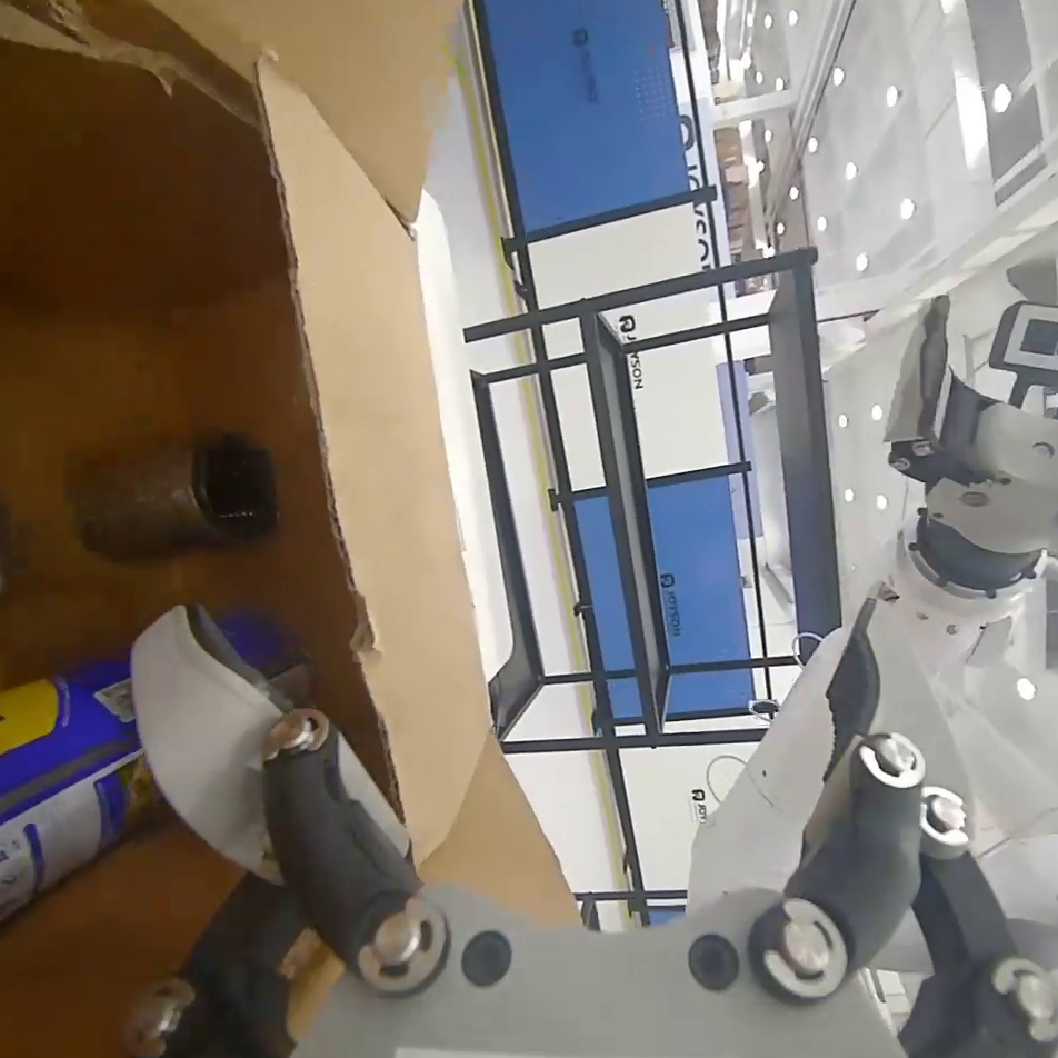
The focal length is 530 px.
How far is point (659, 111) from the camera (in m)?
2.446
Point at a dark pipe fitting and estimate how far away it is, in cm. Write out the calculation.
Pixel: (178, 502)
Opposite edges: (78, 523), (276, 476)
Span in pixels = sqrt((276 - 78)^2 + (523 - 476)^2) = 204 px
Real span: about 7.6 cm
Depth = focal length * real span / span in pixels = 530 * 7.6 / 204 = 19.7 cm
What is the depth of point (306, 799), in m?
0.081
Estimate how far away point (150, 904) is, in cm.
16.9
